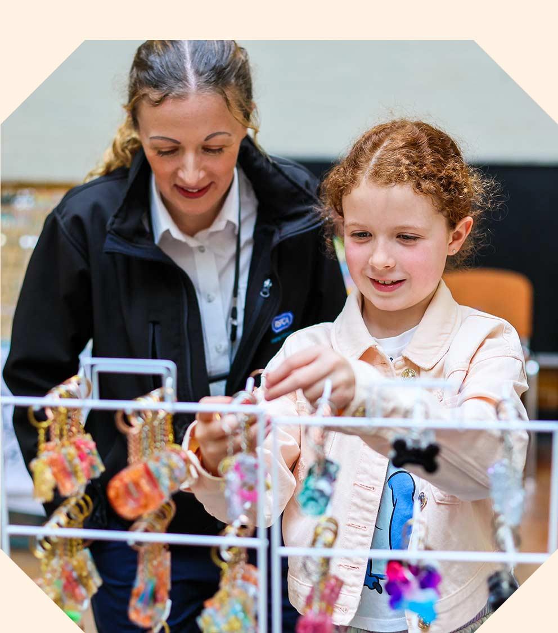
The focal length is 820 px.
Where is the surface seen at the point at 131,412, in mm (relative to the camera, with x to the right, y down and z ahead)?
(-197, 128, 1091)

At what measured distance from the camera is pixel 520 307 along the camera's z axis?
408cm

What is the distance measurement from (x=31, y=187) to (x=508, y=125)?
2583 millimetres

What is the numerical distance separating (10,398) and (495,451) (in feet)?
2.22

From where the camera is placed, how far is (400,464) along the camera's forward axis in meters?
1.04

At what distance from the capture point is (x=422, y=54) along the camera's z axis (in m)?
4.41

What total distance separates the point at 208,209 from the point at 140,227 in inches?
5.7

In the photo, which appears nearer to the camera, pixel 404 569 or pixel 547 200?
pixel 404 569

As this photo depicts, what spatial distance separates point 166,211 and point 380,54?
309cm

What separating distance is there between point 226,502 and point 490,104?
375 cm

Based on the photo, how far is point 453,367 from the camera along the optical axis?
1.27 m

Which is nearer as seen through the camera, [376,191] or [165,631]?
[376,191]

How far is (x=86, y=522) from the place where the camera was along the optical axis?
176 cm

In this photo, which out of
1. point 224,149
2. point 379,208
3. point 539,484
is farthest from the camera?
point 539,484

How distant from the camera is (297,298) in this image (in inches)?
69.1

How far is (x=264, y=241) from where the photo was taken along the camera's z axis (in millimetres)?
1744

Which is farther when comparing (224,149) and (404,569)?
(224,149)

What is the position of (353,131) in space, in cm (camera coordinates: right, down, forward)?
(41, -102, 452)

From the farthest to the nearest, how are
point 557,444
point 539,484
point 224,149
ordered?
point 539,484 → point 224,149 → point 557,444

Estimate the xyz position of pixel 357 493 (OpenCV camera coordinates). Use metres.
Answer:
(0.12, 0.28, 1.30)

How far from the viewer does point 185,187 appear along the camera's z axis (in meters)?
1.58

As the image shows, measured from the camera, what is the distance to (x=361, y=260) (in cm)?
129

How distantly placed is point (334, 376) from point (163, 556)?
35 centimetres
